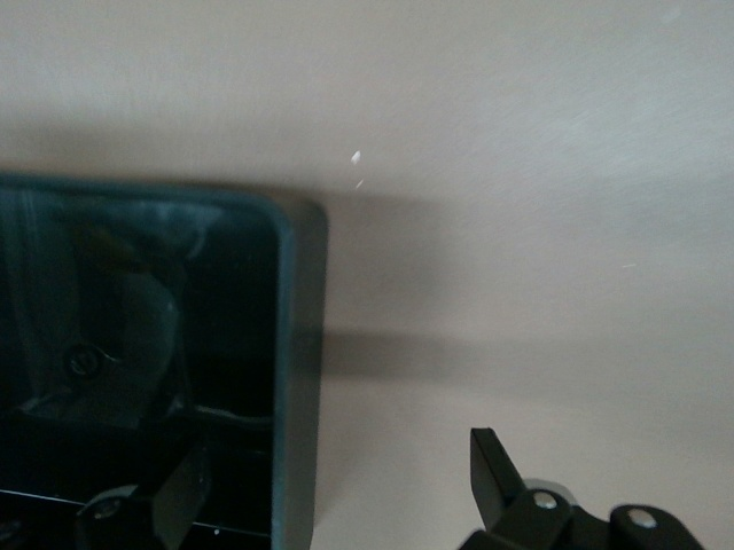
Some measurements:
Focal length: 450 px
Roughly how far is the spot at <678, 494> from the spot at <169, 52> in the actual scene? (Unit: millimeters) 363 mm.
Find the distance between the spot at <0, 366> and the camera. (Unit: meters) 0.276 m.
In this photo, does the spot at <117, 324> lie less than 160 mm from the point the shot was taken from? No.
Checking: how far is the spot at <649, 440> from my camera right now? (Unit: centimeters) 24.0 cm.
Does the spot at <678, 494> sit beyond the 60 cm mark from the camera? No.
